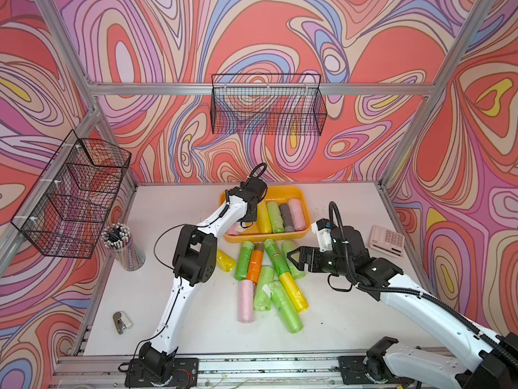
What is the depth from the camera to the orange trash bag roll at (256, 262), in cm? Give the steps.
Edges: (251, 281), (260, 242)
Physical span ≈ 14.1 cm
Span in the image = √((260 - 251)² + (281 - 242)²) = 40 px
Focal length ≈ 260 px
Depth = focal length × physical span / span in the image = 260 × 14.1 / 40 = 91.7 cm
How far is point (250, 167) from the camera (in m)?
1.200
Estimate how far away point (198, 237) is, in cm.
65.2
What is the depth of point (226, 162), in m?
1.174
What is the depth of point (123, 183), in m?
1.193
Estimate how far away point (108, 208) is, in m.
0.720
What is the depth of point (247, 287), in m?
0.865
